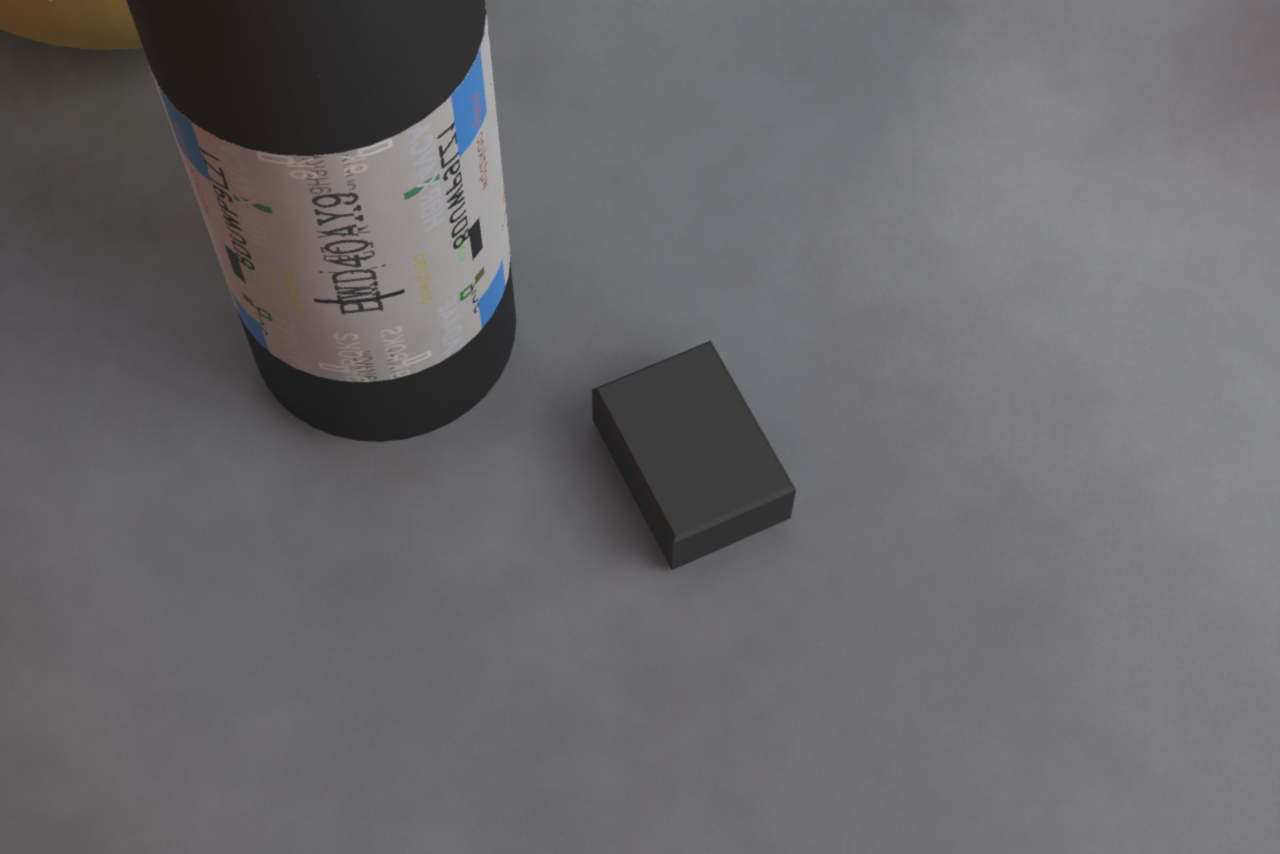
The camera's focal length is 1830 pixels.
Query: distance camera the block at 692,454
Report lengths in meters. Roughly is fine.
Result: 0.56 m
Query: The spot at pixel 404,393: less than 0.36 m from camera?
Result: No
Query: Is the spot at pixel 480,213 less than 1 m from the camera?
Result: Yes
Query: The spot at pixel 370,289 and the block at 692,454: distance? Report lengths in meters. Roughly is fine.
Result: 0.12 m
